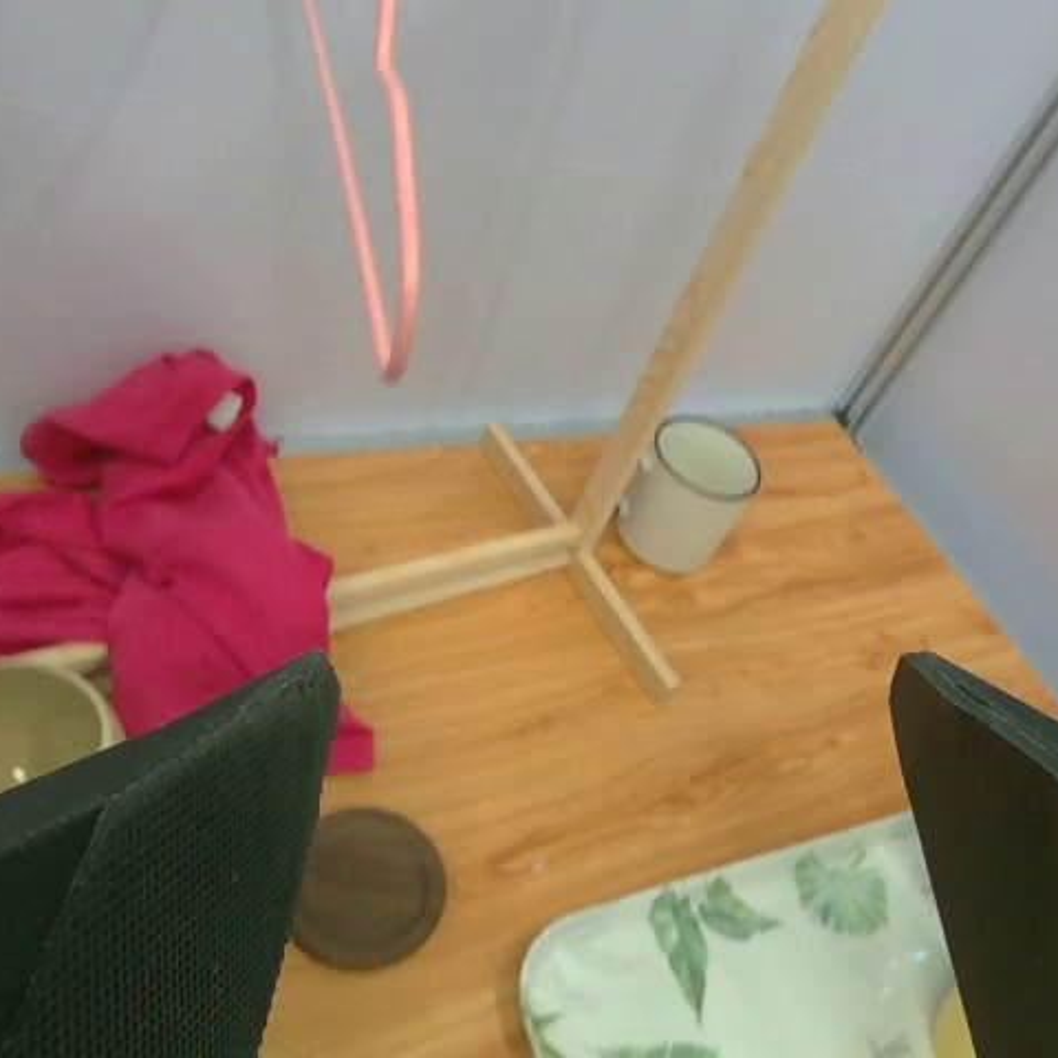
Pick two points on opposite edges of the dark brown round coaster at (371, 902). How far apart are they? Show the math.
True size ≈ 8.4 cm
Edges: (354, 968), (392, 814)
Size in the image = √((392 - 354)² + (968 - 814)²) = 159 px
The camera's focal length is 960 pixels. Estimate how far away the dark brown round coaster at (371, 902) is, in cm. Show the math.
Distance from the camera = focal length × true size / size in the image = 960 × 8.4 / 159 = 50.7 cm
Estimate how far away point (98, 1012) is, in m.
0.081
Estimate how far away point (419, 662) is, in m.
0.631
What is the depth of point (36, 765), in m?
0.431
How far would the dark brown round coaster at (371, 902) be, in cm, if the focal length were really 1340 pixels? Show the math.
Distance from the camera = focal length × true size / size in the image = 1340 × 8.4 / 159 = 70.8 cm
